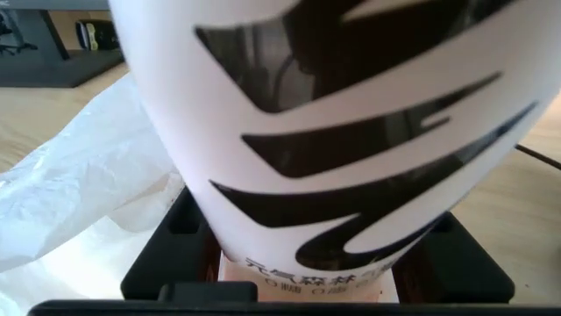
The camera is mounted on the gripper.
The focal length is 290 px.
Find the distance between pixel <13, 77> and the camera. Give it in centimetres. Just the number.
51.0

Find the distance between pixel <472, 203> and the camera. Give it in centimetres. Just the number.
22.2

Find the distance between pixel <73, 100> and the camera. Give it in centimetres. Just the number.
43.4

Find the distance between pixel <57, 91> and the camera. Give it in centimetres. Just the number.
46.9

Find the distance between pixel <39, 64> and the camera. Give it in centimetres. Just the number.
56.5

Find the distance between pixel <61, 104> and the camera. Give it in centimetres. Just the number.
42.1

